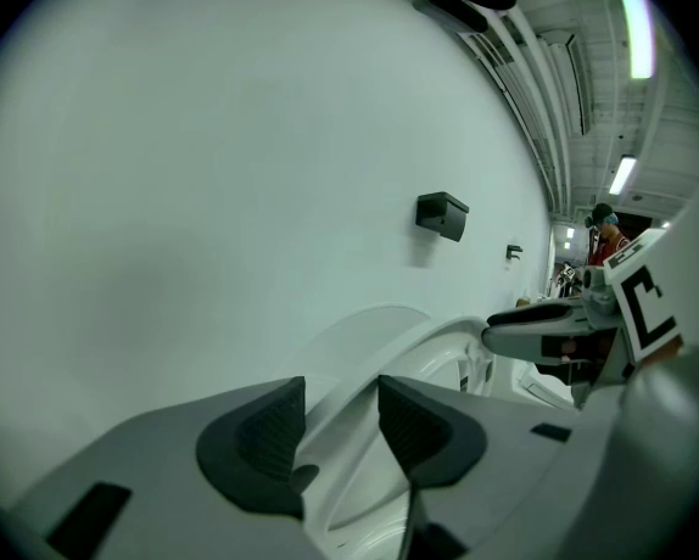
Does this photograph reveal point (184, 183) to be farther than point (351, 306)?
No

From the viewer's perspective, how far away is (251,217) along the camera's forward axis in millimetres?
341

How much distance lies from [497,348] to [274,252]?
1.329 ft

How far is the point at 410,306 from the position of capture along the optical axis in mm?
641

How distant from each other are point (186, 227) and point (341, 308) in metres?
0.41

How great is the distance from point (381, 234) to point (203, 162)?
0.47 m

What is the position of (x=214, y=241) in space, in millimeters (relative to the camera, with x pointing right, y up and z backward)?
(-268, 80, -313)

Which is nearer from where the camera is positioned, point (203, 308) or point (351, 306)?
point (203, 308)

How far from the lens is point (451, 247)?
714 mm

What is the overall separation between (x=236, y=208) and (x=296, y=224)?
0.429 ft

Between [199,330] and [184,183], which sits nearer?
[184,183]

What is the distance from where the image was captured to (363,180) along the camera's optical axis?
456 millimetres

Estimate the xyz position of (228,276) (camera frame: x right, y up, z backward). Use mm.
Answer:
(-251, 8, -337)

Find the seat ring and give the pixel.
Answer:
[441, 345]

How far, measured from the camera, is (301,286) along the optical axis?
423 mm

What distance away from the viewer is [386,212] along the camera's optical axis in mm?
512

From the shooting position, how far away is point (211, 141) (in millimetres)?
265

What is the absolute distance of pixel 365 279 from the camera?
1.691 feet
